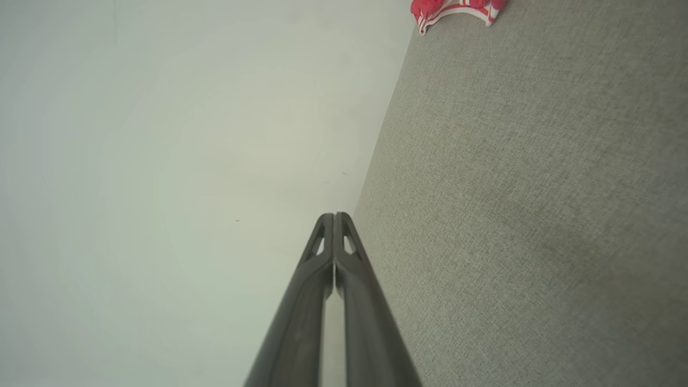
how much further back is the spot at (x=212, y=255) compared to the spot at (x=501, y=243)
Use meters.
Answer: The distance from the camera to the spot at (x=212, y=255) exceeds that to the spot at (x=501, y=243) by 0.558 meters.
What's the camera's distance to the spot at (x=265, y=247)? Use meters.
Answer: The camera is separated from the spot at (x=265, y=247) by 0.729 meters.
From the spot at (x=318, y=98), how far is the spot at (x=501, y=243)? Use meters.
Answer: The actual distance between the spot at (x=318, y=98) and the spot at (x=501, y=243) is close to 0.470 meters.
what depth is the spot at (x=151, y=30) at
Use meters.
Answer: The estimated depth of the spot at (x=151, y=30) from the camera is 0.480 meters.
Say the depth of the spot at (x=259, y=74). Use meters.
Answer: The depth of the spot at (x=259, y=74) is 0.529 meters.
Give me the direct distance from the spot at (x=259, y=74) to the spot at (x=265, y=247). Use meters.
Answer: The straight-line distance between the spot at (x=259, y=74) and the spot at (x=265, y=247) is 0.438 meters.
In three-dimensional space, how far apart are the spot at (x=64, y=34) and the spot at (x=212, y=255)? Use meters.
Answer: The actual distance between the spot at (x=64, y=34) and the spot at (x=212, y=255) is close to 0.563 meters.
